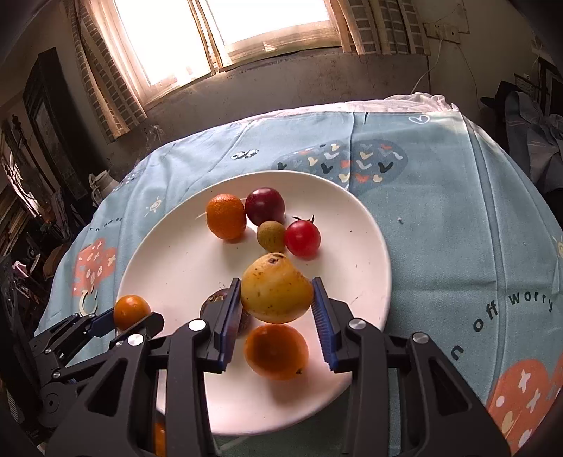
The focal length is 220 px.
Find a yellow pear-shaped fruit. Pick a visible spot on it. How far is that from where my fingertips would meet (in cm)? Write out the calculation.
Where the fingertips would meet: pixel (280, 288), depth ≈ 12.9 cm
Yellow pear-shaped fruit: pixel (276, 288), depth ≈ 9.9 cm
Forward = object depth - fingertip depth = 9.9 - 12.9 = -3.0 cm
Right of the fingertips ≈ -0.2 cm
Down from the fingertips ≈ -0.9 cm
Total distance = √(forward² + right² + down²) = √((-3.0)² + (-0.2)² + (-0.9)²) = 3.1 cm
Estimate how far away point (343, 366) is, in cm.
6.1
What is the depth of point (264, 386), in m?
0.119
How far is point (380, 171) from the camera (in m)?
0.211
